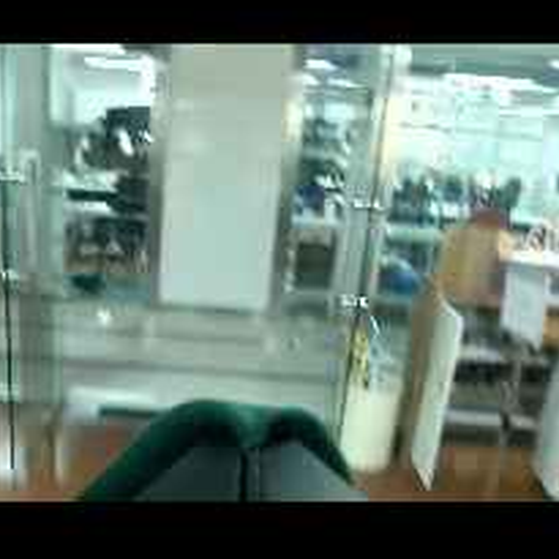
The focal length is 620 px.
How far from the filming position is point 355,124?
1.707 metres

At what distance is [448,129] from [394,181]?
0.634 feet

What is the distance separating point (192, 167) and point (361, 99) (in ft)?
1.583

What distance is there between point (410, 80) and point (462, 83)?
0.135 metres

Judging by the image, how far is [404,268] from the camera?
181.3 cm

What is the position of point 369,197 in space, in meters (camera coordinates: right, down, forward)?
(0.248, -0.226, 1.765)

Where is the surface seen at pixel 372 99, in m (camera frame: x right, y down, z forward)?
(0.244, -0.476, 1.700)

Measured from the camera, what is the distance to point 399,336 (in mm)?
1737

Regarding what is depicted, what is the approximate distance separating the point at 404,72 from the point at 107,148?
0.811m

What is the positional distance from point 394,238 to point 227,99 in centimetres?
60.0

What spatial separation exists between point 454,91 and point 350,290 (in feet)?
1.956

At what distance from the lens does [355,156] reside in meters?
1.731

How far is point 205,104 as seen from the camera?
160.1 cm

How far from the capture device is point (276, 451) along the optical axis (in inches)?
6.22

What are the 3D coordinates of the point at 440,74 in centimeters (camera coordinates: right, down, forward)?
(41.9, -53.5, 169.6)

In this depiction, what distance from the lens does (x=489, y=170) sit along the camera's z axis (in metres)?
1.758

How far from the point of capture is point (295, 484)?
0.138 meters

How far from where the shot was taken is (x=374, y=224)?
178.1cm
